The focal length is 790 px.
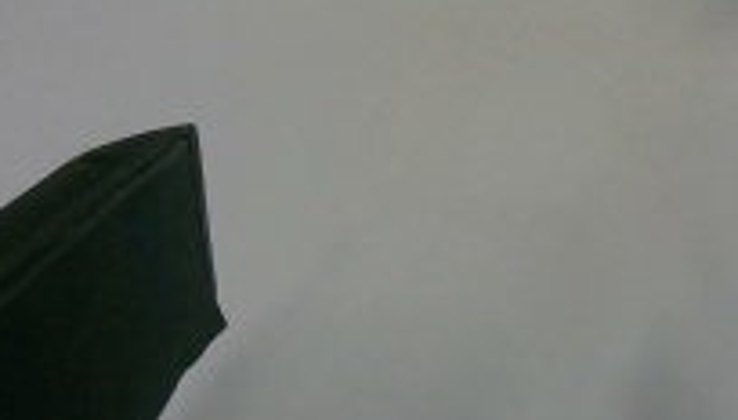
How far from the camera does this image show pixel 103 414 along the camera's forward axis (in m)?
0.079

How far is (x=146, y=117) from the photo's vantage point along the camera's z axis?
26.7 centimetres

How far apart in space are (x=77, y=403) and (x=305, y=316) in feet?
0.452

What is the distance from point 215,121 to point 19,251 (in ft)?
0.645

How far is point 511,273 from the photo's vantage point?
21.6 centimetres

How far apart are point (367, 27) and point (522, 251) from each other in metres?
0.117

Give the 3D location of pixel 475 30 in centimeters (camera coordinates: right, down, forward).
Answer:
(4.0, -6.7, 28.9)

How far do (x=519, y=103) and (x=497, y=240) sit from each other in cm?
6.0

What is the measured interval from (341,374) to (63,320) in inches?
5.23

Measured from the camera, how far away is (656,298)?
0.207 meters

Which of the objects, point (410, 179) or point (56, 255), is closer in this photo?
point (56, 255)

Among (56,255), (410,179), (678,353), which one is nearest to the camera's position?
(56,255)

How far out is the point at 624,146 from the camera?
0.244 metres

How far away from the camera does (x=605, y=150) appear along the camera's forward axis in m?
0.244

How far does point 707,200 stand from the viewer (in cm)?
22.7

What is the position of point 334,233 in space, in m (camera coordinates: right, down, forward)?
(-0.009, 0.006, 0.230)

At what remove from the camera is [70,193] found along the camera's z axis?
80mm

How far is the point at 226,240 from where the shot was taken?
0.232 metres

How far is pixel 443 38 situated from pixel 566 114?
0.192 ft

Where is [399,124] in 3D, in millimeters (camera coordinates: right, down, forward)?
(11, -28, 258)

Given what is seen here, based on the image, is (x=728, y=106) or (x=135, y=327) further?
(x=728, y=106)

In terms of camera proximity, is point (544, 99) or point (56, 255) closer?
point (56, 255)

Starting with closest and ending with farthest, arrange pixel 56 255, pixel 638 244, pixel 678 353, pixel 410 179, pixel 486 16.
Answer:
1. pixel 56 255
2. pixel 678 353
3. pixel 638 244
4. pixel 410 179
5. pixel 486 16
